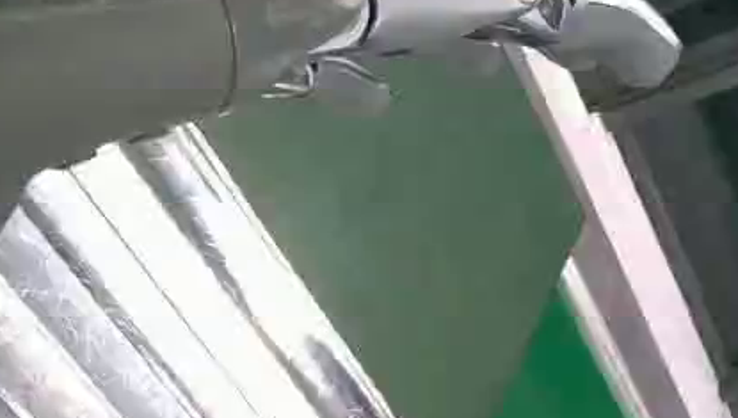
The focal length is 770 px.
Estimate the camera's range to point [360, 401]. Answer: Around 0.337 m.
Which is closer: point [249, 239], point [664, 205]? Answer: Point [249, 239].
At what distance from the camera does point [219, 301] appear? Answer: Around 0.315 m.
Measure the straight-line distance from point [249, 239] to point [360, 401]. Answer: Around 0.087 m.
